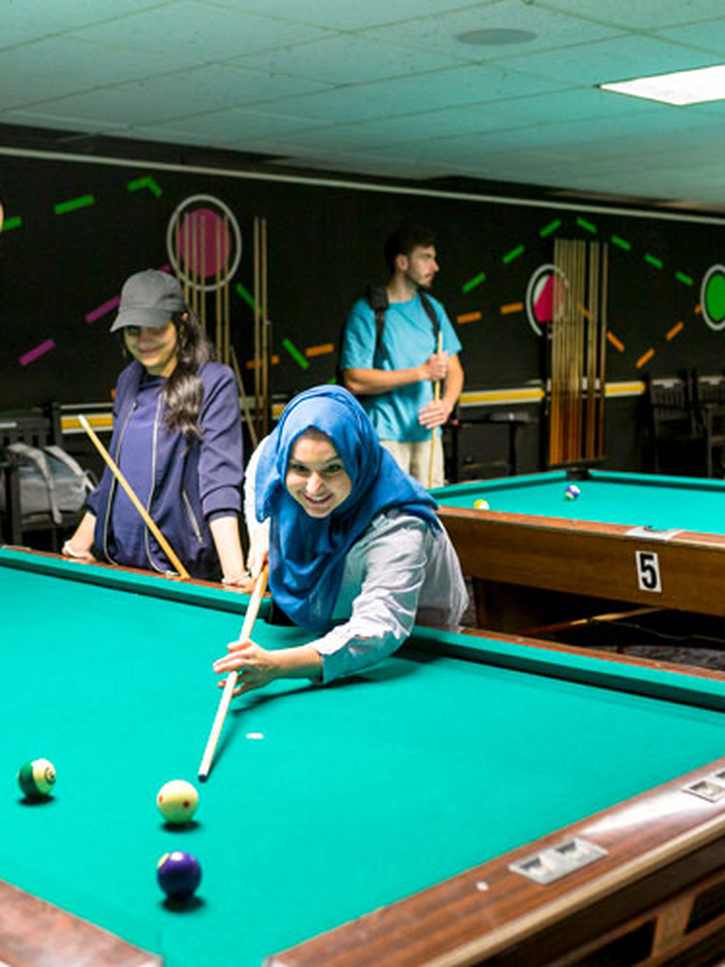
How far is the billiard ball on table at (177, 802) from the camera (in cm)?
138.2
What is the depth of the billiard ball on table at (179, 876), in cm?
118.5
